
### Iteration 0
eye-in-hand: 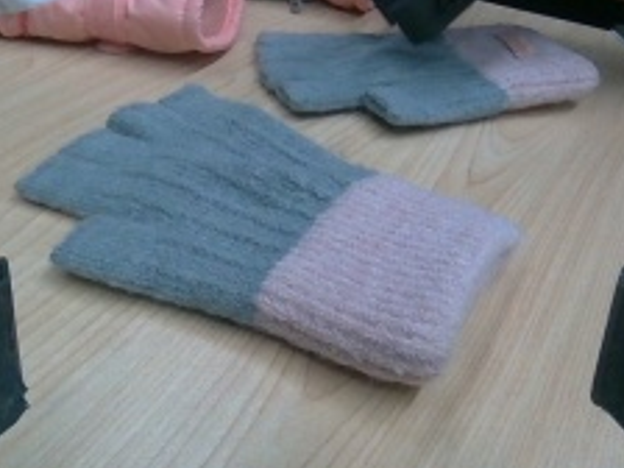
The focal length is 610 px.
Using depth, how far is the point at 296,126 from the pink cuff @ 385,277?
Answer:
Around 12.3cm

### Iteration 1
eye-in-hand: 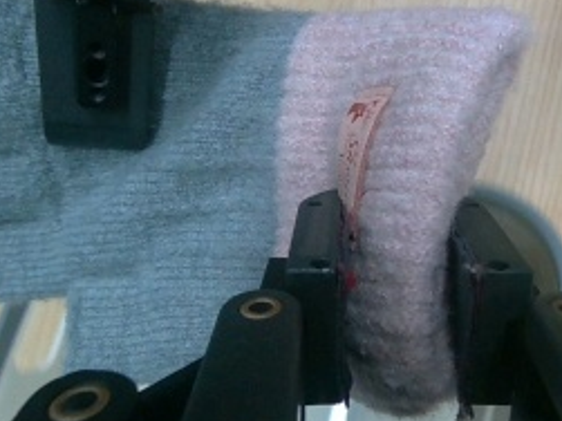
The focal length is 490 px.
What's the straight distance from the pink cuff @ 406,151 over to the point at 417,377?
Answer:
Around 4.3cm
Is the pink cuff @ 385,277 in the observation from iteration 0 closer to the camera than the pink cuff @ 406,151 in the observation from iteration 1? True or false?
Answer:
False
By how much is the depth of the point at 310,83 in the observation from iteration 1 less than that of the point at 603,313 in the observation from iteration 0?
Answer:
6.5cm

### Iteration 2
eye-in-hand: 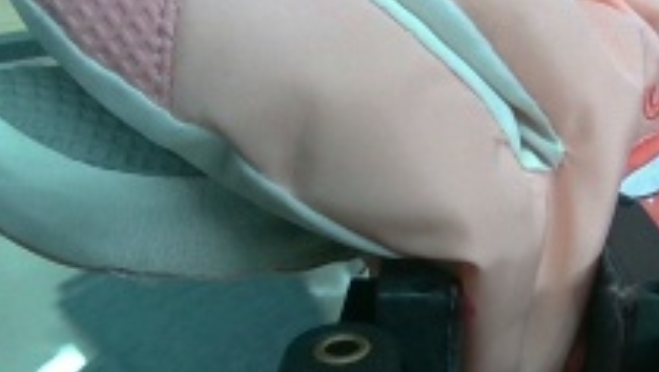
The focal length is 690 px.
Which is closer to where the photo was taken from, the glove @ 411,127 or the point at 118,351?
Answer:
The glove @ 411,127
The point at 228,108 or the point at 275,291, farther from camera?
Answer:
The point at 275,291
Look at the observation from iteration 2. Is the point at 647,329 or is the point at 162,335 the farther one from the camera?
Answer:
The point at 162,335
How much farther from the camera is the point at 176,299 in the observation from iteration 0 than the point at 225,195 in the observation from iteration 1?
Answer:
3.4cm
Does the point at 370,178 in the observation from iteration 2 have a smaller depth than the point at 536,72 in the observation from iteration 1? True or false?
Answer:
True
